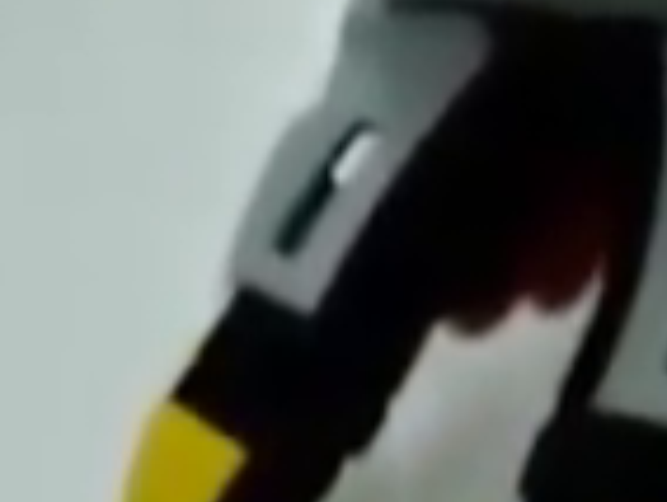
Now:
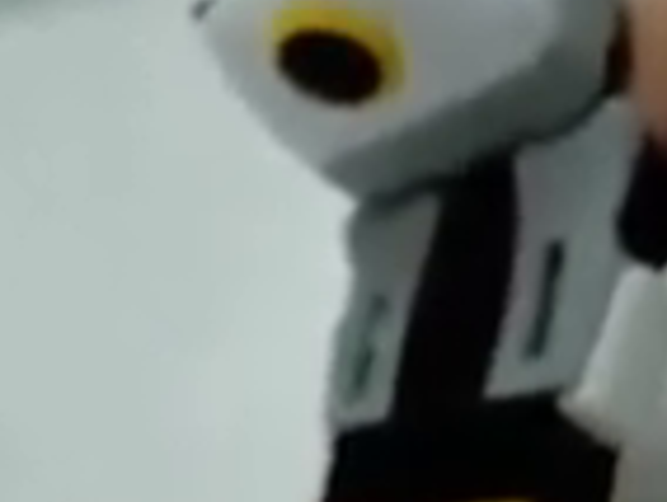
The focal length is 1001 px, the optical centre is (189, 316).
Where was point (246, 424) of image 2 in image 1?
hidden
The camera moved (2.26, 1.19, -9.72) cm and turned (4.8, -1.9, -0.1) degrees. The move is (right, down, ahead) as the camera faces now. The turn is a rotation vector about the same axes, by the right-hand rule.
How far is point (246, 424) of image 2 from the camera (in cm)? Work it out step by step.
Match in image 1: hidden, so can't triangulate
Depth ~ 29.8 cm
